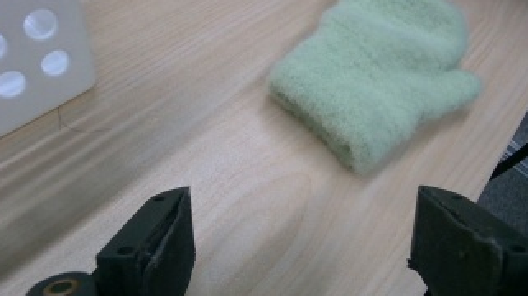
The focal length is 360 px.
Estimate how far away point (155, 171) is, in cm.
13.0
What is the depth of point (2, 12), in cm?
9.1
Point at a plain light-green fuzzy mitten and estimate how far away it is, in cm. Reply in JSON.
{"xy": [369, 79], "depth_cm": 15.5}
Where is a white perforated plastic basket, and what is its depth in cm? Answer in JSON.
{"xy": [10, 66], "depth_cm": 10.4}
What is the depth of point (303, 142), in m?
0.152
